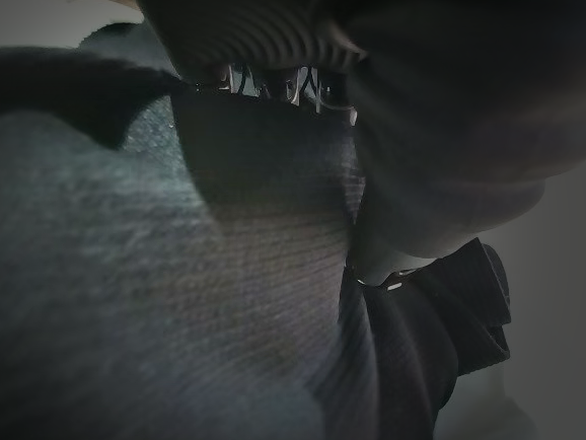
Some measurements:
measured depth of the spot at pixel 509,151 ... 0.050 m.
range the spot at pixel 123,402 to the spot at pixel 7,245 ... 0.038 m.
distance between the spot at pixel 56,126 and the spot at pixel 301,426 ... 0.074 m.
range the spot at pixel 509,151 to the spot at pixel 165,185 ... 0.060 m.
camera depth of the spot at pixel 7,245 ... 0.062 m.
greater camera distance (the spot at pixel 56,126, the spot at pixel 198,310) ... The spot at pixel 198,310.
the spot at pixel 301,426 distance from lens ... 0.067 m.
